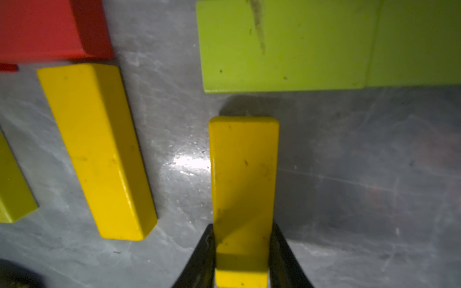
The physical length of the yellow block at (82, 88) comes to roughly 0.09 m.
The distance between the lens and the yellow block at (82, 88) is 0.07 m.
